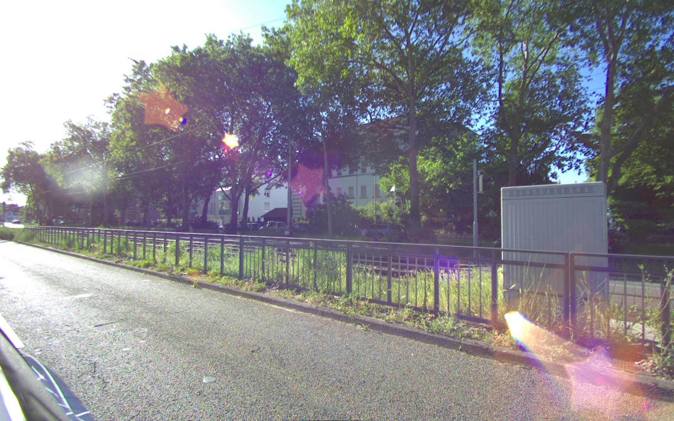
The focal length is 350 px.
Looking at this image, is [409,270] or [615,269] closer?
[615,269]

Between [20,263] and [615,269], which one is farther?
[20,263]

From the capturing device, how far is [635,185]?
107ft

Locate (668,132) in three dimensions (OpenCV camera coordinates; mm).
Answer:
(33062, -7316, 34415)

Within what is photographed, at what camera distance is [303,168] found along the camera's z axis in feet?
116

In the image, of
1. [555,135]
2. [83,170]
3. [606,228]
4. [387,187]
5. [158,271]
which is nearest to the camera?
[606,228]

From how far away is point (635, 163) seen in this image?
1269 inches

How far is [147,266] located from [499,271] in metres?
9.82

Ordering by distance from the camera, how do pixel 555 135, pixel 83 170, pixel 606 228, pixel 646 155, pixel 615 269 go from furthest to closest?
pixel 83 170 > pixel 646 155 > pixel 555 135 > pixel 606 228 > pixel 615 269

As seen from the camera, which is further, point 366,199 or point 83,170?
point 83,170

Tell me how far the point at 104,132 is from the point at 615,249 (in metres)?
75.6

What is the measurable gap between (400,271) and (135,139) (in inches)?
1181

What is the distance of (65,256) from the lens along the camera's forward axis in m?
14.2

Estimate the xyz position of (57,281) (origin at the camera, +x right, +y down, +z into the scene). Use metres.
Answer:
(-6.50, 1.66, 8.30)

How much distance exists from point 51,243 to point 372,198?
121ft

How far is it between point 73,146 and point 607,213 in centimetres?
7254

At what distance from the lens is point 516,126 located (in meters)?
23.0

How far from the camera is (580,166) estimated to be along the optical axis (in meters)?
20.9

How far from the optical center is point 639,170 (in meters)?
31.1

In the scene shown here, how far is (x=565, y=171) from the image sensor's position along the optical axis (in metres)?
23.3

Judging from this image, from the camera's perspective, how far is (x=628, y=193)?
114 ft

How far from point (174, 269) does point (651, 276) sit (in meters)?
8.83

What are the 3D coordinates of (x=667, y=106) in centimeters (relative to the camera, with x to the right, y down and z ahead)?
(1533, -458, 1599)
